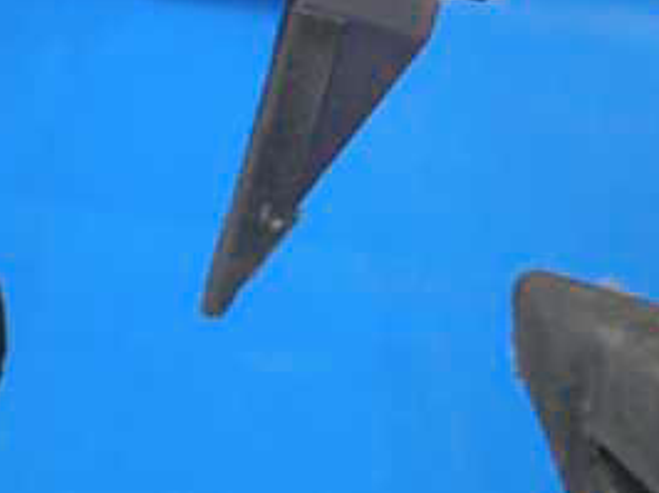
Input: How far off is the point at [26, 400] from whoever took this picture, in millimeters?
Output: 518 mm
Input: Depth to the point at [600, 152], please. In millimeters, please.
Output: 683 mm
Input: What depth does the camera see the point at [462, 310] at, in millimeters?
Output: 596 mm
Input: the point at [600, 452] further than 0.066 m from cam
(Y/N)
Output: Y
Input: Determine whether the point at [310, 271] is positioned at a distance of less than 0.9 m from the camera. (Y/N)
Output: Y
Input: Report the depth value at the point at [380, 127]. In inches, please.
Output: 26.4 in
